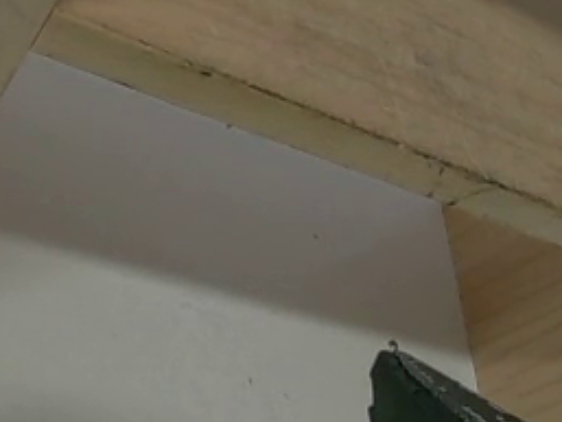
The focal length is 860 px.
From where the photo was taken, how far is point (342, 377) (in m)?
0.482

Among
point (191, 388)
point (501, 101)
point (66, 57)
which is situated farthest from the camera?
point (191, 388)

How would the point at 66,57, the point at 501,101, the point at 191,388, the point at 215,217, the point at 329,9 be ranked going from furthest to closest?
the point at 215,217
the point at 191,388
the point at 501,101
the point at 329,9
the point at 66,57

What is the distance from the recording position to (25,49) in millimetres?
194

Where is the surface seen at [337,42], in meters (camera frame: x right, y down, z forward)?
(0.015, -0.046, 0.245)

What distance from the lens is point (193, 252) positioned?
0.461 m

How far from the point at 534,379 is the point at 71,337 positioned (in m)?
0.276

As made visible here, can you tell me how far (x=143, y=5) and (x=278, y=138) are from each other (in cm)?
5.0

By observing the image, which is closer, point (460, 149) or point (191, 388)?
point (460, 149)

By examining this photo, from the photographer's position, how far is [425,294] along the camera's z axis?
0.560 meters

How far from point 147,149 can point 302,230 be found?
0.107 meters

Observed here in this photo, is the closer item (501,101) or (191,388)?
(501,101)

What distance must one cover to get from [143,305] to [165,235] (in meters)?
0.047

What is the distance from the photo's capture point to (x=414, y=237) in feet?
1.909

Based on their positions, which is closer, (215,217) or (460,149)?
(460,149)

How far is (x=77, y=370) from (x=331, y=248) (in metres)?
0.196

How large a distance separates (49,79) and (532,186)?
0.934 ft

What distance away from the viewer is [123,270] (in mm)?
428

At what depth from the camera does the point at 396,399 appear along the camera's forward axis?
13.8 centimetres

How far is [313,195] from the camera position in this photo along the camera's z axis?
0.543 meters

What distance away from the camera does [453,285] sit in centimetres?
58.2

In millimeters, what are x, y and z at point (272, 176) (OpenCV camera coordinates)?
(-7, -21, 529)

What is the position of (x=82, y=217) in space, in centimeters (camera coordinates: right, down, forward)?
(-10.1, 0.3, 42.8)
